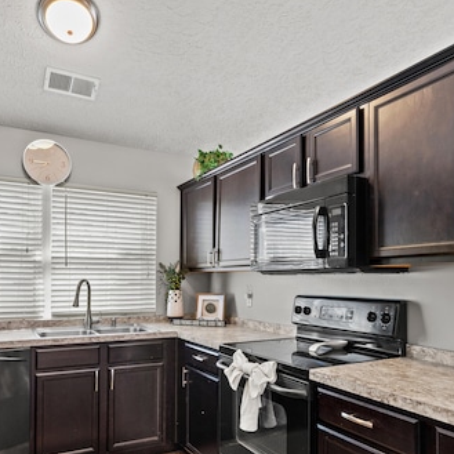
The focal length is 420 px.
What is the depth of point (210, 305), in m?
3.69
